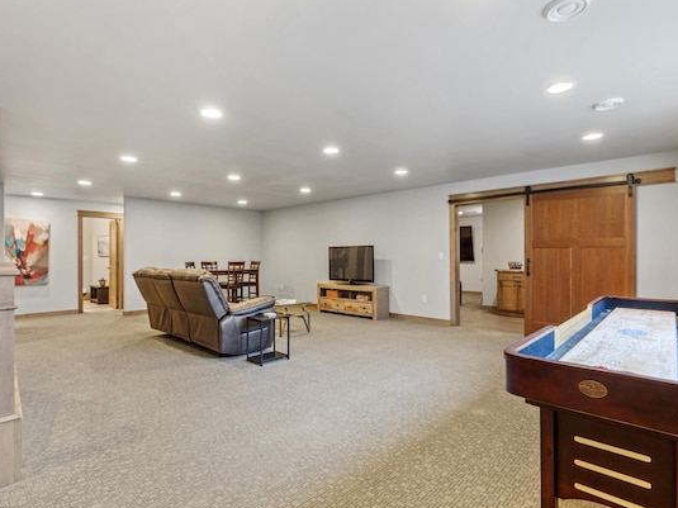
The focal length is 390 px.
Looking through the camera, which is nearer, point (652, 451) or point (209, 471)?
point (652, 451)

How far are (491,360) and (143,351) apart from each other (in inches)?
165

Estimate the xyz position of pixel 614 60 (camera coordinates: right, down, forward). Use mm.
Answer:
(1764, -1243, 2493)

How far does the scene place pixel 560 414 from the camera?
1653 millimetres

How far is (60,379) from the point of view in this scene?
3731 mm

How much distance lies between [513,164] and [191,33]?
4.48 m

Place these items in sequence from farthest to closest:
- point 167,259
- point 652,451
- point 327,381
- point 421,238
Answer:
point 167,259, point 421,238, point 327,381, point 652,451

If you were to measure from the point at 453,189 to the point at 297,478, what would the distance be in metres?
5.56

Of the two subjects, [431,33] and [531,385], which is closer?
[531,385]

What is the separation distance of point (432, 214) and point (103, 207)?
711 cm

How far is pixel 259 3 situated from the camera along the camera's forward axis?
1.90 meters

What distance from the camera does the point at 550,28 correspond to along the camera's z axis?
213 cm

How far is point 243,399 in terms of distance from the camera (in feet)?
10.5

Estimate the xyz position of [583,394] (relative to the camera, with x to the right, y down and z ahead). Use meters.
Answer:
(0.88, 0.51, 1.40)

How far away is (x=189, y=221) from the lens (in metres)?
8.86

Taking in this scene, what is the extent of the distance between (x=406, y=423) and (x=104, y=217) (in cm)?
836

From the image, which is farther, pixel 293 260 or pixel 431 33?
pixel 293 260

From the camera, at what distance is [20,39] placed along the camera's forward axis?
2.22m

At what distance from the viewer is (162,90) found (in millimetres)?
2891

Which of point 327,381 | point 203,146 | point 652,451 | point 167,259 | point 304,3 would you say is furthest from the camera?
point 167,259

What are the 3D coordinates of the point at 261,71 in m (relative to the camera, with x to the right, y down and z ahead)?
(-0.52, -1.23, 2.60)

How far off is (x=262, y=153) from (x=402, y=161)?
182cm

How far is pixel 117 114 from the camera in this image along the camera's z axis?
11.1 ft
